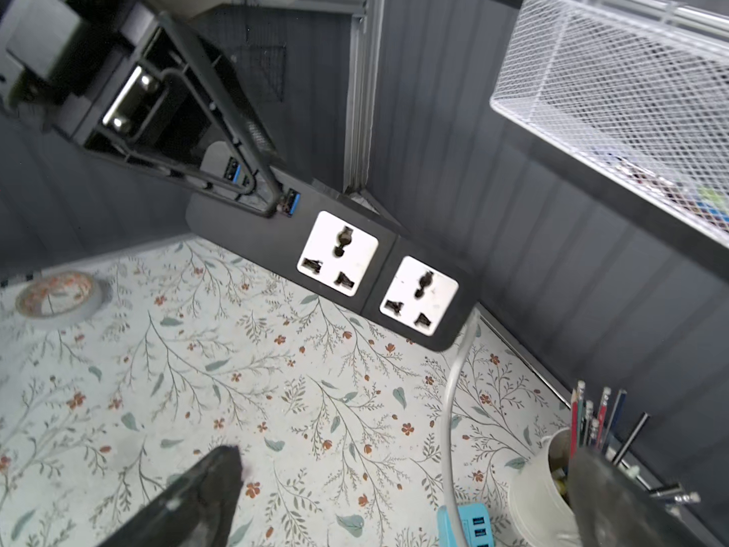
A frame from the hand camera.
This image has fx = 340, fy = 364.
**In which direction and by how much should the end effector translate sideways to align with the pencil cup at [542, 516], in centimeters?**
right: 14.3 cm

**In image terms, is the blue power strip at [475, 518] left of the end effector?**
no

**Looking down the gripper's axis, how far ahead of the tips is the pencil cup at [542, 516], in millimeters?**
156 mm

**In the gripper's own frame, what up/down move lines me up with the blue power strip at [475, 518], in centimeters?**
down: 28.8 cm

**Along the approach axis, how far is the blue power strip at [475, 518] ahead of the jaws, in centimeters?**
14.9 cm

